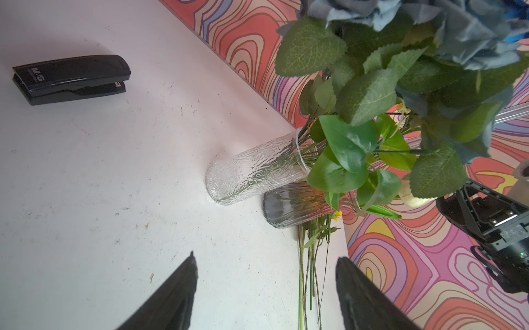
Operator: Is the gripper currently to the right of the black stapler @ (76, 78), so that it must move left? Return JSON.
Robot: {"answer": true}
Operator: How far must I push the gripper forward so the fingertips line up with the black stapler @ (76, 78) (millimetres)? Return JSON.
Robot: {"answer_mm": 166}
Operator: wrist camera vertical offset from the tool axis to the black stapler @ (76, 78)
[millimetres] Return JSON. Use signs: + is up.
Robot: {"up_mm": 73}
